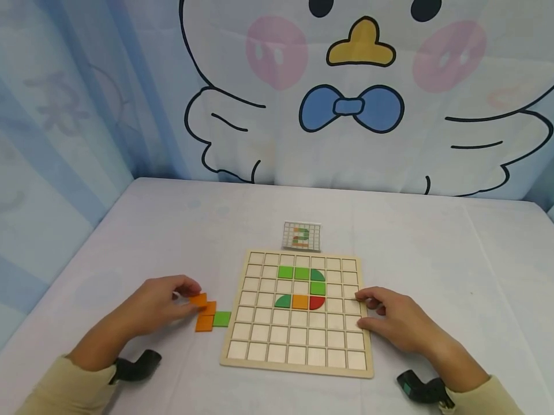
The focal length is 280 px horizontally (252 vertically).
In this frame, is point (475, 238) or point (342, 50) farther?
point (475, 238)

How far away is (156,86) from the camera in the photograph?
0.530 m

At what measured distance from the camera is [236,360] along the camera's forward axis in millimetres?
411

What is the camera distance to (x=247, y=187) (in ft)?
2.296

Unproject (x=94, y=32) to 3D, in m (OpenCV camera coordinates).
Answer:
(-0.318, -0.339, 0.510)

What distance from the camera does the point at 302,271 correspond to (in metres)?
0.518

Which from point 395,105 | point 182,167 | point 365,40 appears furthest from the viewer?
point 182,167

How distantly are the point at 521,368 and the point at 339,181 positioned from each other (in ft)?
1.627

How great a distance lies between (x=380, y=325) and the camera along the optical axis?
0.406 meters

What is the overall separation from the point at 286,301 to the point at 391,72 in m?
0.488

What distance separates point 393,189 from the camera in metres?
0.686

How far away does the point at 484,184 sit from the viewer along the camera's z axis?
632 mm

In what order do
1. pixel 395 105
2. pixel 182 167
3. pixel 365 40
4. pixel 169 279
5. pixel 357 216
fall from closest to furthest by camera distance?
pixel 169 279 → pixel 365 40 → pixel 395 105 → pixel 357 216 → pixel 182 167

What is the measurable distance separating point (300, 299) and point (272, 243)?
142 mm

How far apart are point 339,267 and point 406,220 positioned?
0.218 metres

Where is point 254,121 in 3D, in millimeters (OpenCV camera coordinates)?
(-49, -207, 616)

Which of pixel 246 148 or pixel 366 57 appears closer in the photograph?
pixel 366 57

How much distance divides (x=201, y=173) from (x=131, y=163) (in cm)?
18.7

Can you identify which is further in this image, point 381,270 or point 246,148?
point 246,148

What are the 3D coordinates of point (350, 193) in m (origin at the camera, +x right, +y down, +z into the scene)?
(0.186, -0.038, 0.696)

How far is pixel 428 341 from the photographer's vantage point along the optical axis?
351 mm

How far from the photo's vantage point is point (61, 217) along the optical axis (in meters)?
0.521

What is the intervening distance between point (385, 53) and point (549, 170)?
1.536ft
